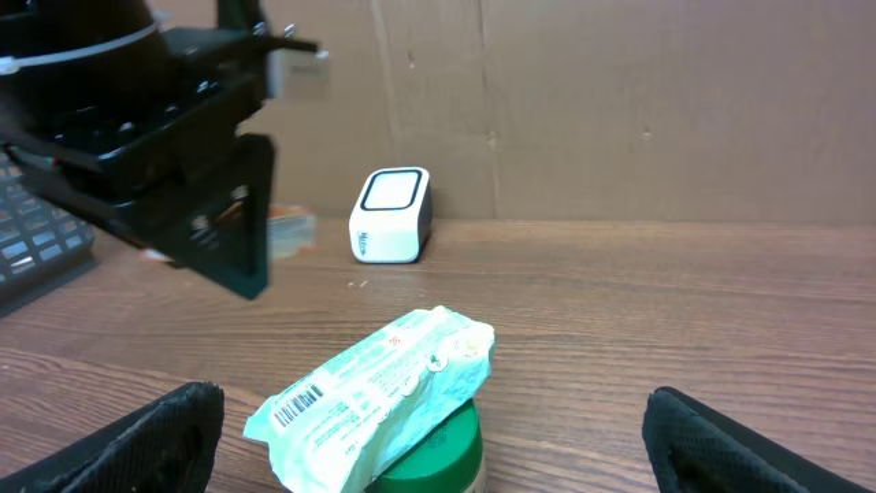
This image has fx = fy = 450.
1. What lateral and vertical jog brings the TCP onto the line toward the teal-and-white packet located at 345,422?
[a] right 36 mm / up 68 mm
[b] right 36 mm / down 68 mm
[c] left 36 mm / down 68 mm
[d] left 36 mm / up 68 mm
c
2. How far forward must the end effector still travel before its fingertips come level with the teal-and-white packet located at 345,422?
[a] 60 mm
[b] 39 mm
a
